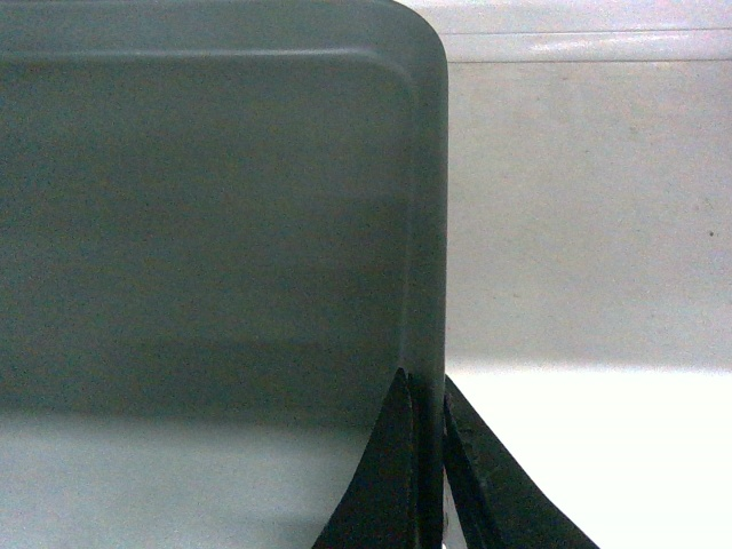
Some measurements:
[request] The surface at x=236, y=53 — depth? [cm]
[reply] Approx. 15.1 cm
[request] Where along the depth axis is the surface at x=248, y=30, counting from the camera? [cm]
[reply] Approx. 14.5 cm
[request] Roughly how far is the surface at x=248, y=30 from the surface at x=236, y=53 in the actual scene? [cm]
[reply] Approx. 0.9 cm
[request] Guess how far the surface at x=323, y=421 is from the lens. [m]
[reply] Approx. 0.103 m
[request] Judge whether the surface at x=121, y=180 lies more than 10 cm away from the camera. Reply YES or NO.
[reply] YES
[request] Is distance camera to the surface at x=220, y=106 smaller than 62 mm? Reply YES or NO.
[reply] NO
